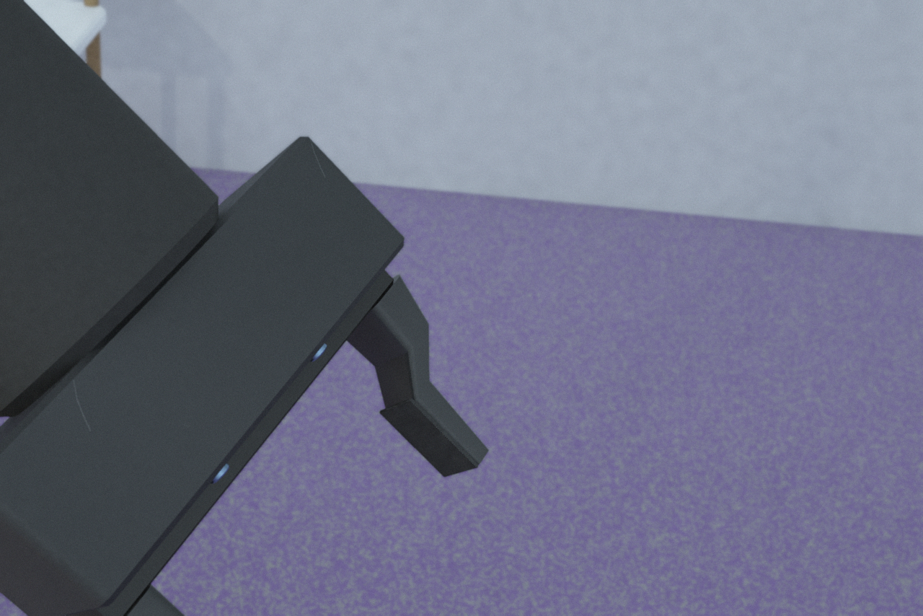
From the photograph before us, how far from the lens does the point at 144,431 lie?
217mm

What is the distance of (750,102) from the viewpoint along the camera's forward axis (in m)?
2.710

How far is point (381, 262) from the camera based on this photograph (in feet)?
0.841

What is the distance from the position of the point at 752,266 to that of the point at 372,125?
910 mm

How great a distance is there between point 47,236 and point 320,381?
6.042 feet

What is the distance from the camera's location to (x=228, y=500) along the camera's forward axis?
5.699 feet

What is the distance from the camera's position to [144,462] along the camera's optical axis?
215 mm

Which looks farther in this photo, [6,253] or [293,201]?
[293,201]

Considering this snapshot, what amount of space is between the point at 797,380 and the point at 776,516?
0.435 m

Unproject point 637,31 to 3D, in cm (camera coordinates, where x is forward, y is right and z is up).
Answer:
(262.1, 38.9, 60.9)

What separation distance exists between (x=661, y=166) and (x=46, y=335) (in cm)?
264.8

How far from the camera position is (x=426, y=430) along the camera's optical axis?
0.275m

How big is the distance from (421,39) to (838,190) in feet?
3.454

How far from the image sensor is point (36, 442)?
0.673 ft

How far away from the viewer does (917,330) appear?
2.453 metres

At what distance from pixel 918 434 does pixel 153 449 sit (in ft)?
6.852

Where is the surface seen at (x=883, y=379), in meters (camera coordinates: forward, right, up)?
(2.262, 0.803, -0.136)

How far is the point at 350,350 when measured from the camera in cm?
213.4

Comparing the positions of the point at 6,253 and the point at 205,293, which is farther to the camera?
the point at 205,293

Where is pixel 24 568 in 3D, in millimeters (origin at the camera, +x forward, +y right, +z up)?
(213, -78, -47)
